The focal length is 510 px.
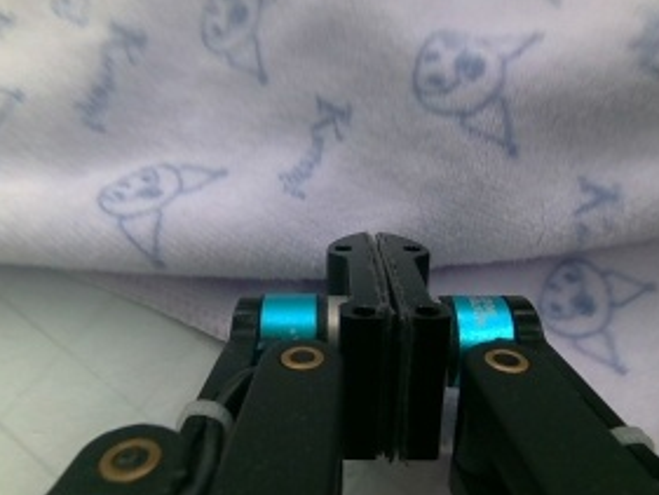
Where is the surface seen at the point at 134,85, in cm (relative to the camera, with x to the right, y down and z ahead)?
(-4.8, -3.9, 12.4)

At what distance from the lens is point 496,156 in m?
0.106

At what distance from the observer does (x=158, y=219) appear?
0.119 m

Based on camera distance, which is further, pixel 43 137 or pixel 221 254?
pixel 43 137

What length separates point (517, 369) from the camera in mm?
70

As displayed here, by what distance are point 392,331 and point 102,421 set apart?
0.071 metres

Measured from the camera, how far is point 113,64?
0.446ft

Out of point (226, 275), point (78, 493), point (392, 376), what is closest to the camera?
point (78, 493)

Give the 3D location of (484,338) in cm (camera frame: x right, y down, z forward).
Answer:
(2.4, 1.4, 8.0)

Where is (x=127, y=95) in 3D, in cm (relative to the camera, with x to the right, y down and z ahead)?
(-4.9, -3.7, 12.3)

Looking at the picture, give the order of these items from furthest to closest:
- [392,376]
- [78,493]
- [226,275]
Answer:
[226,275] → [392,376] → [78,493]

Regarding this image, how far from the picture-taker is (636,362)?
0.099 m

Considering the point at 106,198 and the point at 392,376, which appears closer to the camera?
the point at 392,376

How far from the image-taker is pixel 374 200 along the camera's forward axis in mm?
112

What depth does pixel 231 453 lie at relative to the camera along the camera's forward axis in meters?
0.055

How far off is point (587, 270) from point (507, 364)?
49 mm

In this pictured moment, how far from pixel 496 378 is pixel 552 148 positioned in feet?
0.188

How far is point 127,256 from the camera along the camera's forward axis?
0.119m

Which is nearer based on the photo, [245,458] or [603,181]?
[245,458]

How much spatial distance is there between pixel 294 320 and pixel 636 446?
0.050m

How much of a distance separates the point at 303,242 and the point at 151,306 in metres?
0.046

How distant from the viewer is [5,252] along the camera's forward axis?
0.124m

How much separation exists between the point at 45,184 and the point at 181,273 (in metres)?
0.041
